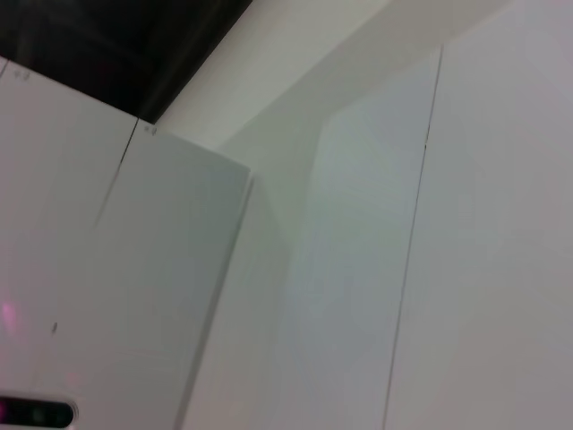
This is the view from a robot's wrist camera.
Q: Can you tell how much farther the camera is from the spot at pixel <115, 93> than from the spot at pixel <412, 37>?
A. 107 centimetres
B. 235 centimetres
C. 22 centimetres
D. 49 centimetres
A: B. 235 centimetres
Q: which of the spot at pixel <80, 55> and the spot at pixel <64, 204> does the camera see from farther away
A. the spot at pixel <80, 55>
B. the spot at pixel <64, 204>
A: A. the spot at pixel <80, 55>
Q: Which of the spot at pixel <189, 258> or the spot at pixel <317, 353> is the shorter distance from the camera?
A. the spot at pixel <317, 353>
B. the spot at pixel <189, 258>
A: A. the spot at pixel <317, 353>
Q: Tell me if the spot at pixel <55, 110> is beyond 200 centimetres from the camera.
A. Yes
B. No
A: B. No
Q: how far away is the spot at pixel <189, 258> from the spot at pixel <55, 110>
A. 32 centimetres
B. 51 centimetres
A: B. 51 centimetres
